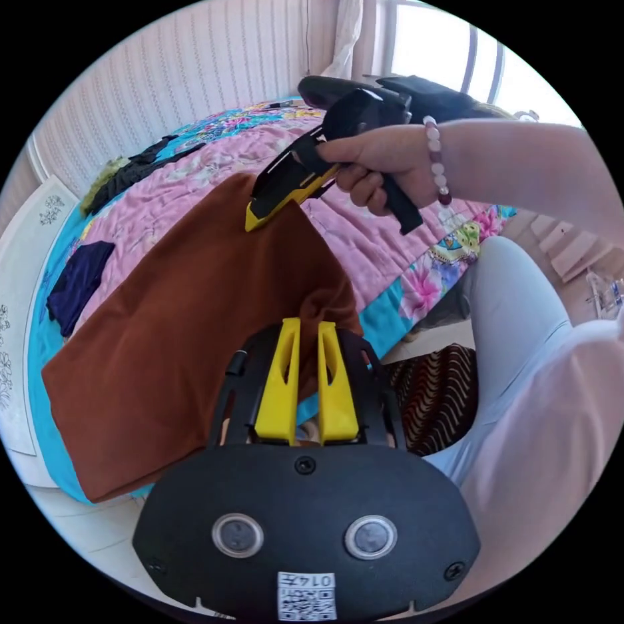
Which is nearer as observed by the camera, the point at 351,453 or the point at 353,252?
the point at 351,453

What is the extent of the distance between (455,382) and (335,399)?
11.88 inches

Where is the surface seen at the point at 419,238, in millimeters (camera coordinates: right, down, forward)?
(187, -130, 282)

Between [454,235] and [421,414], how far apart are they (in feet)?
1.202

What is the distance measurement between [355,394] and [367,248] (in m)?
0.238

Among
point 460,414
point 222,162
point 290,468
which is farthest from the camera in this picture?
point 222,162

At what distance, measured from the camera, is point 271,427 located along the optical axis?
2.36 inches

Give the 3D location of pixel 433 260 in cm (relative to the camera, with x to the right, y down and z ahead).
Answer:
(21.8, -9.5, 28.9)

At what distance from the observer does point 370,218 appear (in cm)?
28.6

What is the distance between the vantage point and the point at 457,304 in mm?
434

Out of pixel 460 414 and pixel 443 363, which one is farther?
pixel 443 363

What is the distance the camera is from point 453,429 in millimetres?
208

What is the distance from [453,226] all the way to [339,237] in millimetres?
275

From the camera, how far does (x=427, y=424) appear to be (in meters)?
0.255

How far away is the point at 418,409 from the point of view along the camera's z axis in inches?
11.79

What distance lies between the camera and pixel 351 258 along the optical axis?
0.840ft

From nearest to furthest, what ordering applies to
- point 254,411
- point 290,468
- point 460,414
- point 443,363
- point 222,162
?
point 290,468 < point 254,411 < point 460,414 < point 443,363 < point 222,162

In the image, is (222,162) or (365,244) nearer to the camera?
(365,244)

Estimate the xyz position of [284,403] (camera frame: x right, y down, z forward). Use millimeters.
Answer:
(-11, 36, 69)

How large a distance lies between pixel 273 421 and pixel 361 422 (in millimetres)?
33

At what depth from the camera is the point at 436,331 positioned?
2.750 ft

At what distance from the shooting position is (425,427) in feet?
0.840

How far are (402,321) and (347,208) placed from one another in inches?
8.44
